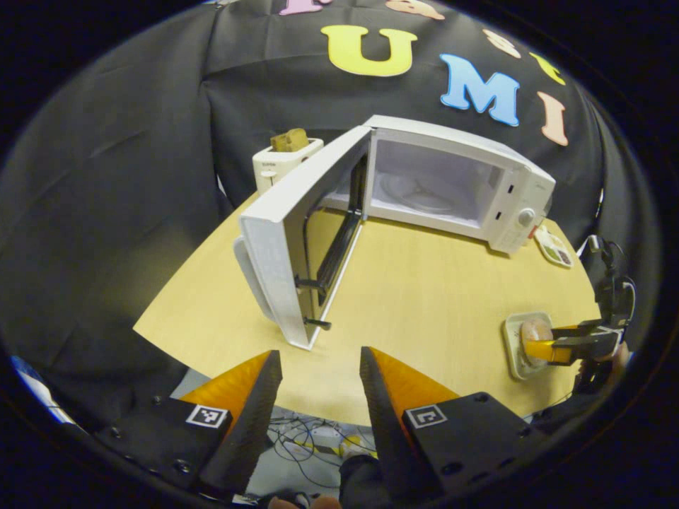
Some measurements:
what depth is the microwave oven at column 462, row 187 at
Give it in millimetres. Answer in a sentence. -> The depth of the microwave oven at column 462, row 187 is 588 mm.
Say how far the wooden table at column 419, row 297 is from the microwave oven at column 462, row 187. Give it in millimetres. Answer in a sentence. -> The real-world distance between the wooden table at column 419, row 297 and the microwave oven at column 462, row 187 is approximately 445 mm.
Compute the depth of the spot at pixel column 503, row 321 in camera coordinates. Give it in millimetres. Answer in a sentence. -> The scene depth at the spot at pixel column 503, row 321 is 336 mm.
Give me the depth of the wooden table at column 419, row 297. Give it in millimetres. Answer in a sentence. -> The depth of the wooden table at column 419, row 297 is 377 mm.
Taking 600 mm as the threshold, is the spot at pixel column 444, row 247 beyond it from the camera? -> no
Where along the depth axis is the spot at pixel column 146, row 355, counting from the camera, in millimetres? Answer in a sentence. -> Relative to the camera, the spot at pixel column 146, row 355 sits at a depth of 572 mm.
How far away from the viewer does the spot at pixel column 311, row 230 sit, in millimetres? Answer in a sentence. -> From the lens, the spot at pixel column 311, row 230 is about 186 mm away.
